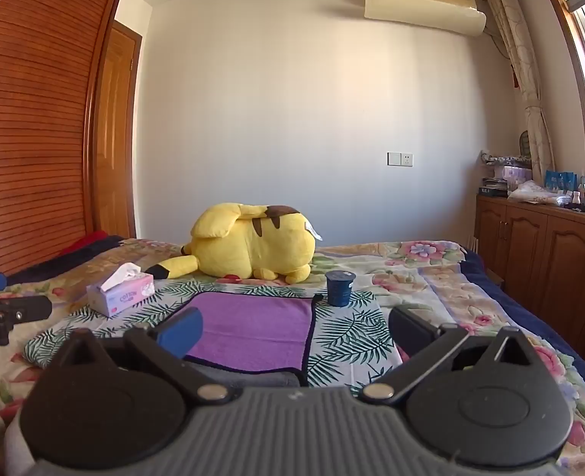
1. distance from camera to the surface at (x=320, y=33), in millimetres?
Maybe 1564 millimetres.
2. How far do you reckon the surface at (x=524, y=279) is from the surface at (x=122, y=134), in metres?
2.70 metres
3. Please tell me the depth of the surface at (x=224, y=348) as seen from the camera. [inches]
The camera is 17 inches from the surface at (x=224, y=348).
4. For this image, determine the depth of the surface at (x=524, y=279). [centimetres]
The camera is 107 centimetres from the surface at (x=524, y=279).
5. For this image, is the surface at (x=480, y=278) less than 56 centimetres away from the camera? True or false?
false
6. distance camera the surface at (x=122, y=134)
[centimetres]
172 centimetres, roughly.
